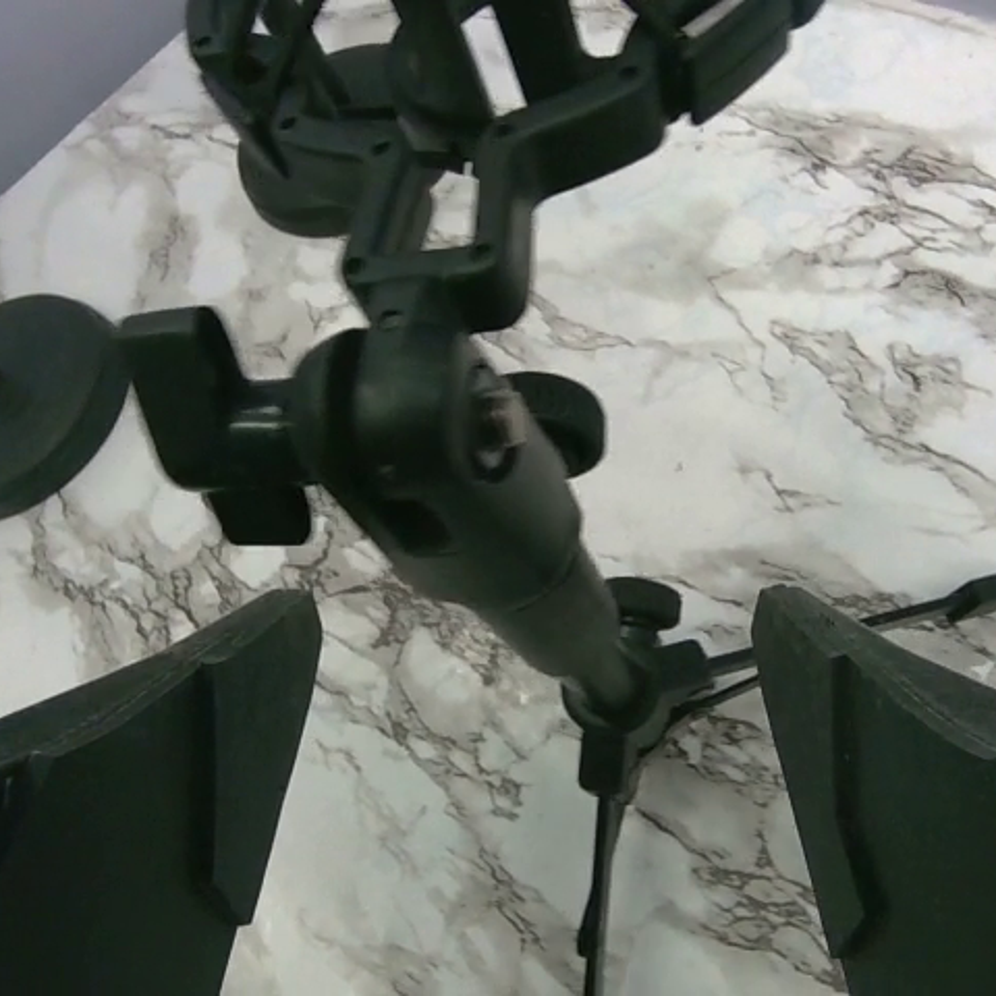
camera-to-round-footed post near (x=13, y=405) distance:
34.1 cm
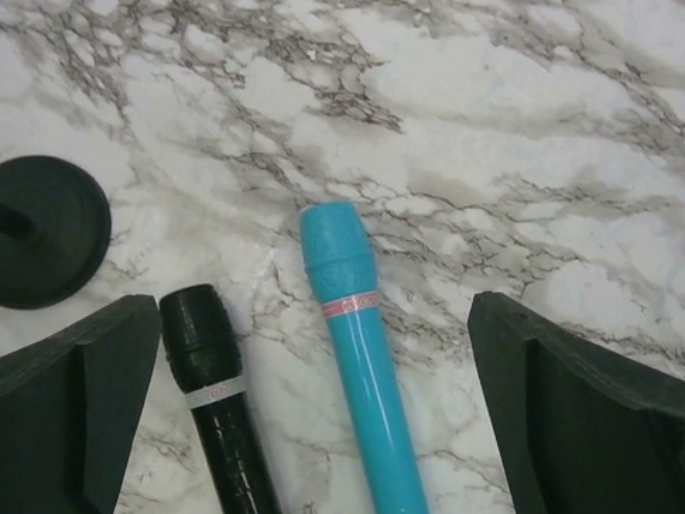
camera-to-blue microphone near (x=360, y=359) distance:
33.0 cm
